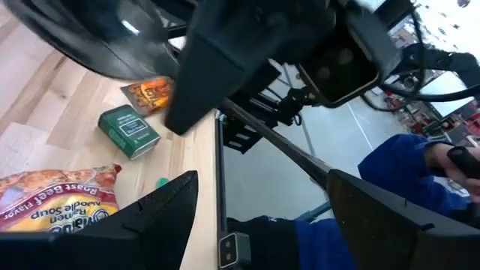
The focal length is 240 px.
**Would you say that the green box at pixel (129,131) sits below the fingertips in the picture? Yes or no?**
no

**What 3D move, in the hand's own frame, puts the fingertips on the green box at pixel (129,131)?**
left by 191 mm, then down by 68 mm, then forward by 269 mm

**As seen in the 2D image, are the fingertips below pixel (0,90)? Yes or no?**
yes

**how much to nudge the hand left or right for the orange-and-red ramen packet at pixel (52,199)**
left by 220 mm

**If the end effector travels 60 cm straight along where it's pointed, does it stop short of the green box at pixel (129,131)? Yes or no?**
no

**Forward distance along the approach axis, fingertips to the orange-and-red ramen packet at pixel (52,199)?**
129 mm

